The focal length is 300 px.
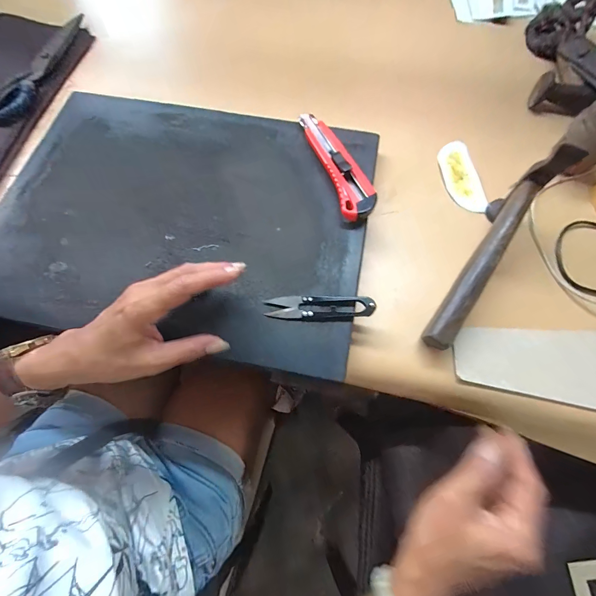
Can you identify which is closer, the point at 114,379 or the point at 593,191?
the point at 114,379

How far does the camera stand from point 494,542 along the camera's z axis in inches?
7.83

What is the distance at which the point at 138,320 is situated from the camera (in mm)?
211

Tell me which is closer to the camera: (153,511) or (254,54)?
(153,511)

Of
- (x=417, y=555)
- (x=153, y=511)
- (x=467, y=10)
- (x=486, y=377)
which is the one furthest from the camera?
(x=467, y=10)

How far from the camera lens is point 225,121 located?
1.191 feet

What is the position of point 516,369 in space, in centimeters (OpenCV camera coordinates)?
(20.1, 6.5, 27.7)

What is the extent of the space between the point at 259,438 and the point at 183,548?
17.5cm

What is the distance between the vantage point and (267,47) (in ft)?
2.279

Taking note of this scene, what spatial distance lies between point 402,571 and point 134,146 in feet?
1.585

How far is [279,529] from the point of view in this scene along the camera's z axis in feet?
3.168

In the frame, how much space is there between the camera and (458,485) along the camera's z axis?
22.1 centimetres

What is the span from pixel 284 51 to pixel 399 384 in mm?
775

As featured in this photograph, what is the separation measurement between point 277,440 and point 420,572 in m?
0.896

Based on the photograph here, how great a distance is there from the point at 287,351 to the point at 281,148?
0.762 feet

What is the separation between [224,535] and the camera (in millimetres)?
353

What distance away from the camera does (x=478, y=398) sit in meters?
0.280

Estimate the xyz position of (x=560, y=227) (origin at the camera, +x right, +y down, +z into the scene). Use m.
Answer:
(0.287, -0.077, 0.330)

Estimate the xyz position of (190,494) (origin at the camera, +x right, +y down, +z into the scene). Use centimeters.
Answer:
(-12.5, 22.9, 35.2)

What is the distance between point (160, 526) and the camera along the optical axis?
0.300m

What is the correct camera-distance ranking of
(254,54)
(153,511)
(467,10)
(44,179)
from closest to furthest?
(153,511), (44,179), (467,10), (254,54)

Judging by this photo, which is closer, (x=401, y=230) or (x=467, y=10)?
(x=401, y=230)

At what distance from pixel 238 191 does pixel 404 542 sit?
346 millimetres
